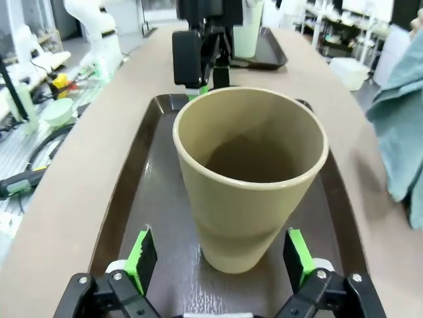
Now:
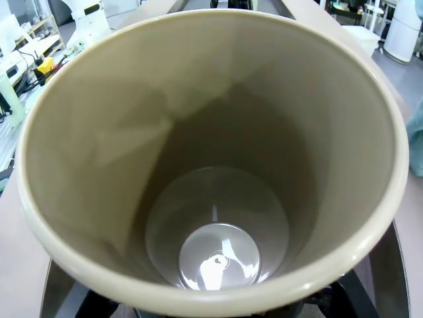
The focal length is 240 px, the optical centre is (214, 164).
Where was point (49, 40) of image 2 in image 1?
[60, 56]
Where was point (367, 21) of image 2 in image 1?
[358, 53]
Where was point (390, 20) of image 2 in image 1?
[380, 52]
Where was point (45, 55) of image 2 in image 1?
[56, 71]
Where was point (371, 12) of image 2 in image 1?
[362, 44]
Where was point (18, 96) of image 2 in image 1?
[33, 106]
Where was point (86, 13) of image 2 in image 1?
[103, 37]
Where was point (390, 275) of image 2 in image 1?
[351, 249]
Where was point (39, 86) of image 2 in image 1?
[53, 100]
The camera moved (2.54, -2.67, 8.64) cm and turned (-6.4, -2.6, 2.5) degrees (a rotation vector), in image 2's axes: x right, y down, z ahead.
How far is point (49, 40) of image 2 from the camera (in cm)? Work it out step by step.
Match in image 1: (60, 56)
Lens distortion: too large to triangulate
Depth ≈ 83.8 cm
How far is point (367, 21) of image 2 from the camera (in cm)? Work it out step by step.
Match in image 1: (358, 53)
Lens distortion: too large to triangulate
Depth ≈ 209.9 cm
